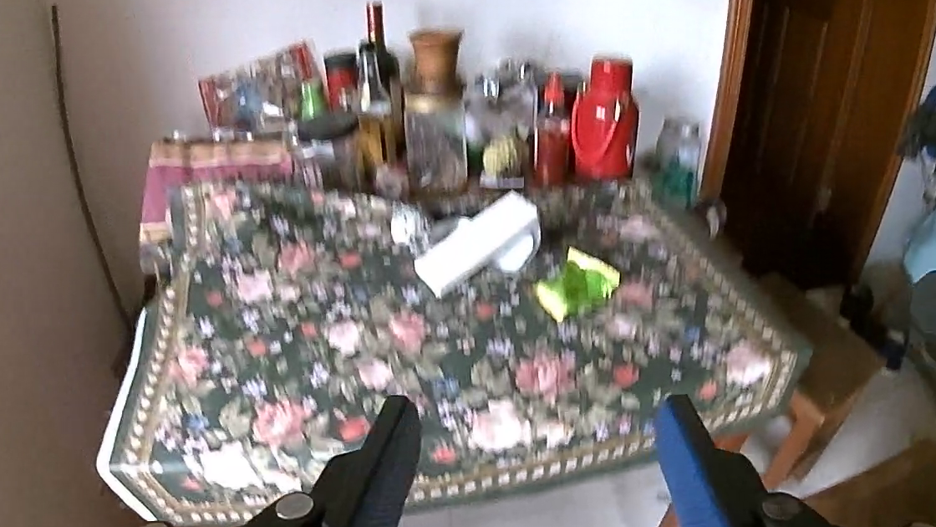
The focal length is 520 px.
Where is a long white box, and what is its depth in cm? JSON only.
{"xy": [478, 243], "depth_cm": 59.8}
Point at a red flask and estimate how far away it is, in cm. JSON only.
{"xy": [603, 125], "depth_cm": 74.5}
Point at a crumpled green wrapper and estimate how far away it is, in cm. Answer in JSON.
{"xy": [577, 284], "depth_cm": 57.5}
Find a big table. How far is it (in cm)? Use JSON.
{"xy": [338, 341], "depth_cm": 51.1}
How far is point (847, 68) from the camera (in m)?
1.49
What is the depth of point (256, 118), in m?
0.85
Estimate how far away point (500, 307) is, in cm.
56.2
